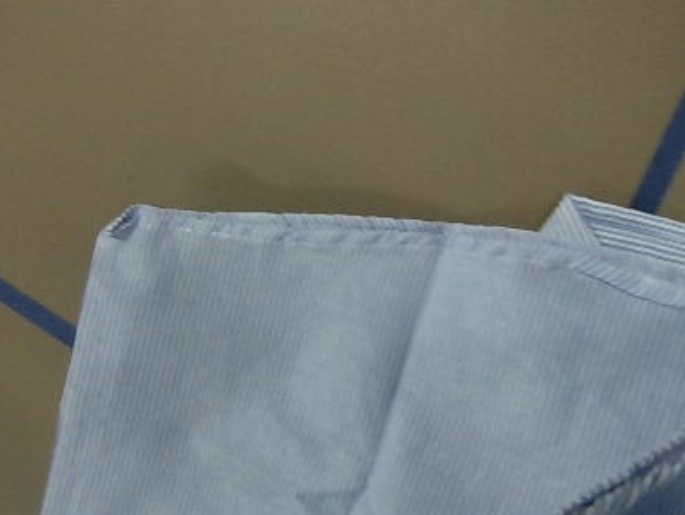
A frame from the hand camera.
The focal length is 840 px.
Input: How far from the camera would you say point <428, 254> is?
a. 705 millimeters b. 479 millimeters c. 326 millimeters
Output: c. 326 millimeters
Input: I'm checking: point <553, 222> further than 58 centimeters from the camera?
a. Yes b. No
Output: b. No
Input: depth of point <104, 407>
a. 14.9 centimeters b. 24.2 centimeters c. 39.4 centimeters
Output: c. 39.4 centimeters
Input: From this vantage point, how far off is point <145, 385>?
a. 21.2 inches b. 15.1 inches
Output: b. 15.1 inches
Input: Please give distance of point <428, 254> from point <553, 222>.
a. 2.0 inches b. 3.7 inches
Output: a. 2.0 inches
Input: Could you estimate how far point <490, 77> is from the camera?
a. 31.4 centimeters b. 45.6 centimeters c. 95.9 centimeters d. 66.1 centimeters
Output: a. 31.4 centimeters
